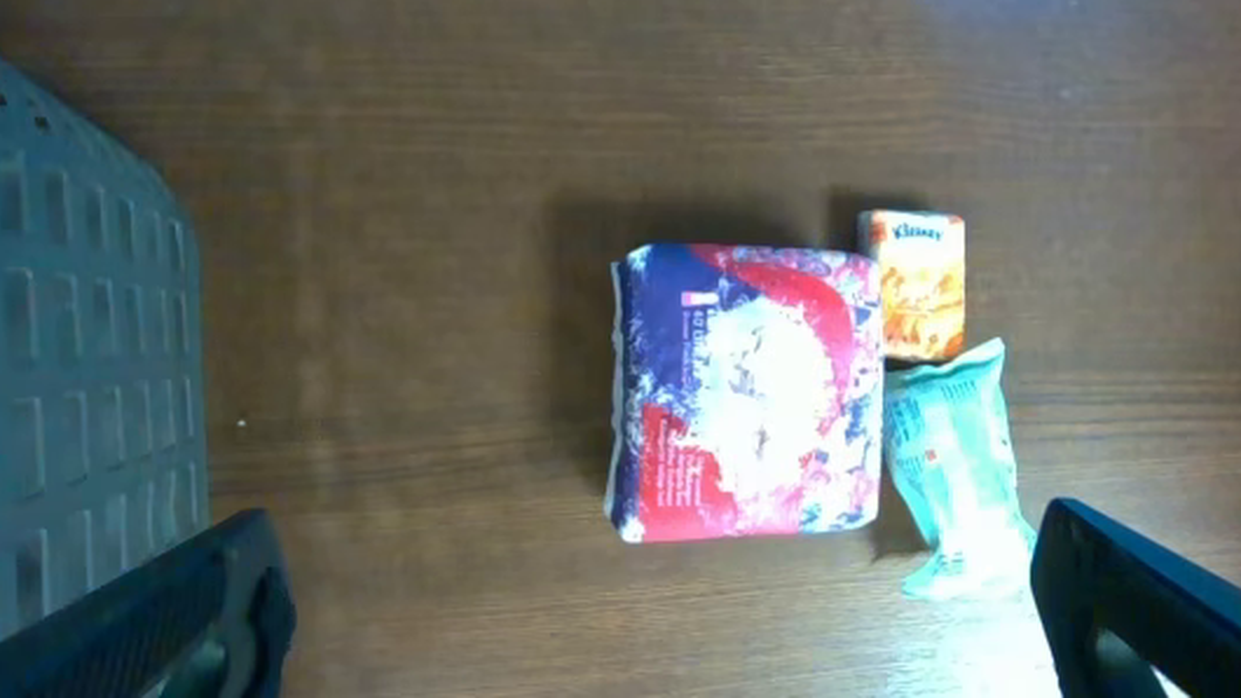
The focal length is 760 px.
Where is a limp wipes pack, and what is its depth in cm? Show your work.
Pixel: (951, 460)
Edges: (943, 366), (973, 595)
Size in pixels = sqrt((973 - 943)^2 + (595 - 366)^2) = 231 px
True size ≈ 11.5 cm
Depth = focal length * true size / size in pixels = 760 * 11.5 / 231 = 37.8 cm
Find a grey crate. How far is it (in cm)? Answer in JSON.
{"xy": [62, 478], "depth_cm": 22.9}
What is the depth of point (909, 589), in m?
0.400
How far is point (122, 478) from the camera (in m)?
0.270
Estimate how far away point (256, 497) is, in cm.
36.7
